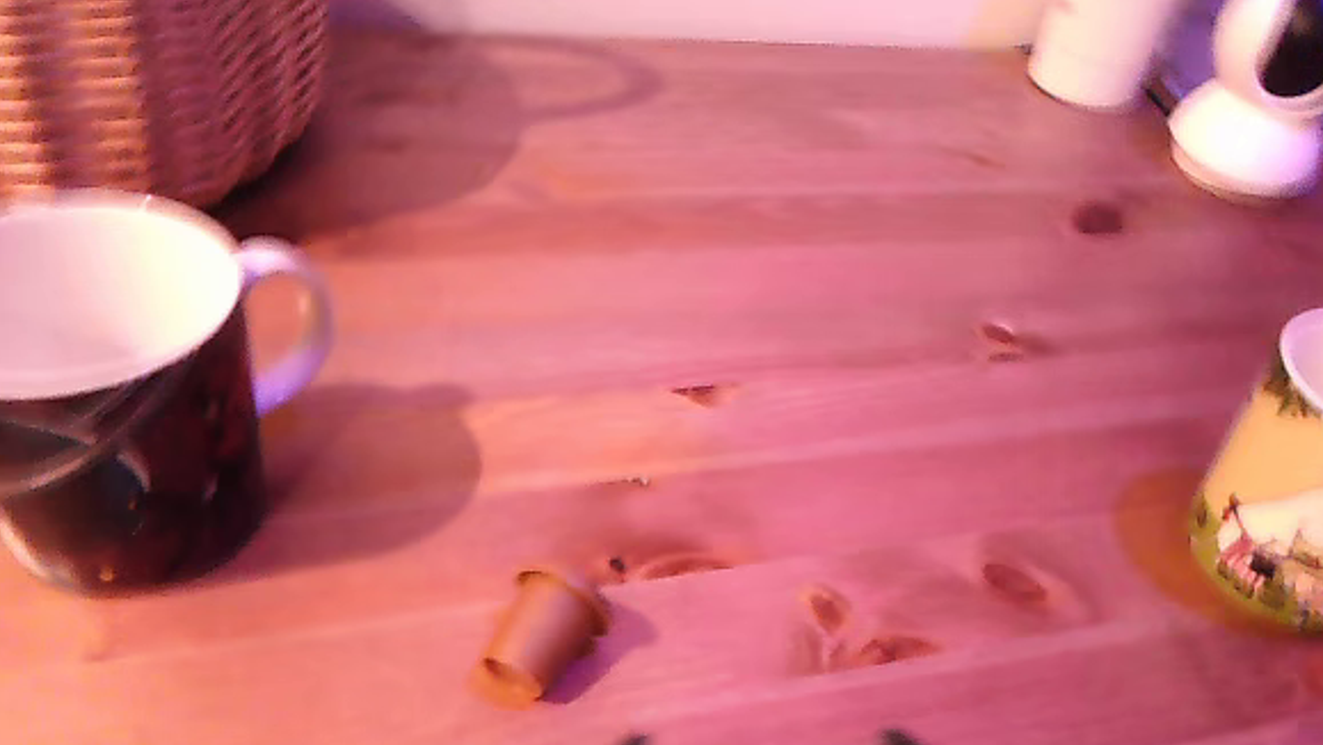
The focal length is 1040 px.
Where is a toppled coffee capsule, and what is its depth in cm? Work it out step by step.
Position in the image: (542, 631)
Edge pixels: (514, 708), (573, 578)
Size in the image = √((573 - 514)² + (708 - 578)²) = 143 px
Physical size ≈ 4.0 cm
Distance = focal length × physical size / size in the image = 1040 × 4.0 / 143 = 29.1 cm
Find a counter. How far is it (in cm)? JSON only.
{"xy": [894, 414], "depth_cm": 39.2}
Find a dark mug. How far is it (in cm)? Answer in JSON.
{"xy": [122, 391], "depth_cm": 23.9}
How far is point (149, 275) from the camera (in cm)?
27.8
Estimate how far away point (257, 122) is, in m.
0.388
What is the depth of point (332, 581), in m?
0.301
